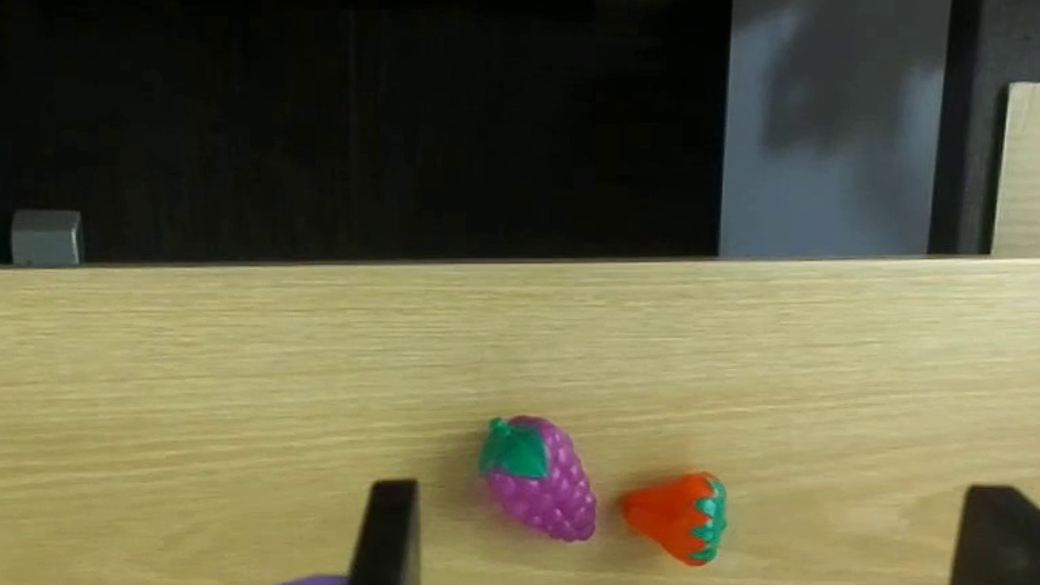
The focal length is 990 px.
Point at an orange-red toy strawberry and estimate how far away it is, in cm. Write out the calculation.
Pixel: (667, 516)
Opposite edges: (623, 518), (725, 518)
Span in the image = 725 − 623 = 102 px
Actual span ≈ 5.1 cm
Distance = focal length × actual span / span in the image = 990 × 5.1 / 102 = 49.5 cm
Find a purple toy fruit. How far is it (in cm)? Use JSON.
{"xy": [549, 491], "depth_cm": 46.4}
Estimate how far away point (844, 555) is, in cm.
53.1
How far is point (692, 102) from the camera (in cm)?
123.6
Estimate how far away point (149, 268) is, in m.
0.46
